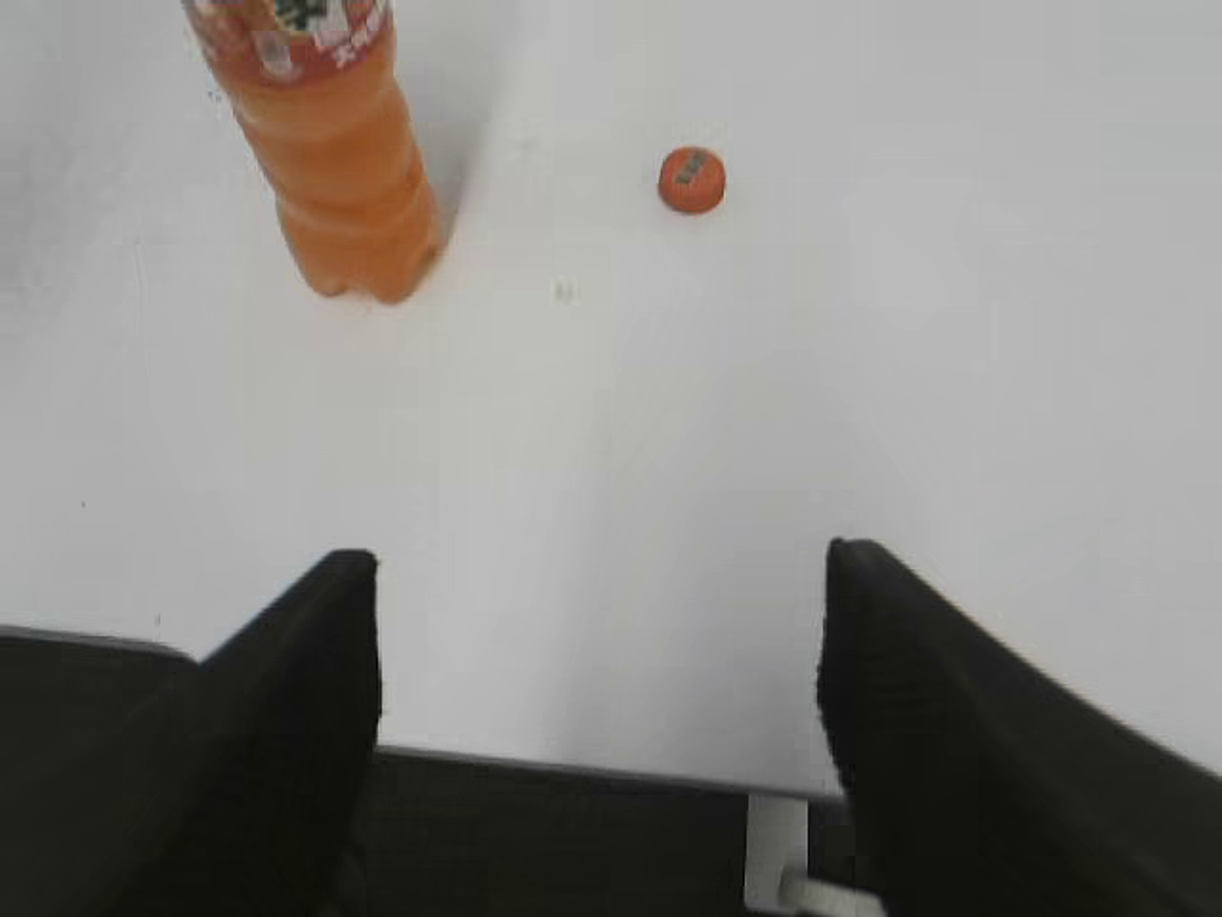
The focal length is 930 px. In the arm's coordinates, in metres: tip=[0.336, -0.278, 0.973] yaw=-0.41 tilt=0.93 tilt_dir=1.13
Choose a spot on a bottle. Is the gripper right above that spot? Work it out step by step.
Bottle: at (342, 172)
Spot straight below the gripper: (571, 815)
Error right in the image ≈ -0.078 m
Error up in the image ≈ 0.191 m
Image right, in the arm's axes = (cos(yaw), sin(yaw)) = (cos(-0.41), sin(-0.41)) = (0.917, -0.399)
Image up, in the arm's axes = (-sin(yaw), cos(yaw)) = (0.399, 0.917)
Move = error right · image right + error up · image up = -0.078 · (0.917, -0.399) + 0.191 · (0.399, 0.917) = (0.005, 0.206) m
Target = tip + move = (0.336, -0.278) + (0.005, 0.206) = (0.341, -0.072) m
Distance to move = √(0.005² + 0.206²) = 0.206 m
Lined up (within 0.02 m)? 0.206 ≥ 0.02, so no
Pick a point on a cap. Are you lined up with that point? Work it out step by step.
Cap: at (690, 180)
Spot straight below the gripper: (571, 815)
Error right in the image ≈ 0.051 m
Error up in the image ≈ 0.249 m
Image right, in the arm's axes = (cos(yaw), sin(yaw)) = (cos(-0.41), sin(-0.41)) = (0.917, -0.399)
Image up, in the arm's axes = (-sin(yaw), cos(yaw)) = (0.399, 0.917)
Move = error right · image right + error up · image up = 0.051 · (0.917, -0.399) + 0.249 · (0.399, 0.917) = (0.146, 0.208) m
Target = tip + move = (0.336, -0.278) + (0.146, 0.208) = (0.482, -0.070) m
Distance to move = √(0.146² + 0.208²) = 0.254 m
Lined up (within 0.02 m)? 0.254 ≥ 0.02, so no
